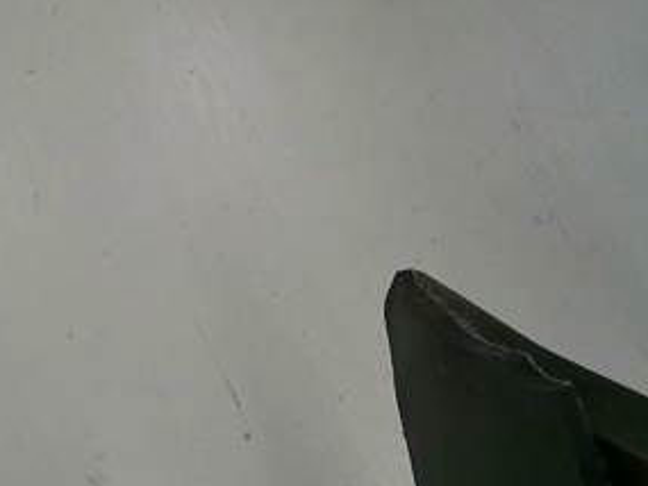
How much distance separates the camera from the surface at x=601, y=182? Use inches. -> It's roughly 13.5 inches from the lens.
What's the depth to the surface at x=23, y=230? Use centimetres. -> That's 34.5 centimetres.
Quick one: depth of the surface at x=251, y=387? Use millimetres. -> That's 319 millimetres.
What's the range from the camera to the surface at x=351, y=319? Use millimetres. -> Roughly 327 millimetres.
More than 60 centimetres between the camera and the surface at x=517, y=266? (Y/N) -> N.
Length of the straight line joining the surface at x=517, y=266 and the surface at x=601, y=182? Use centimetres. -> The distance is about 4.6 centimetres.
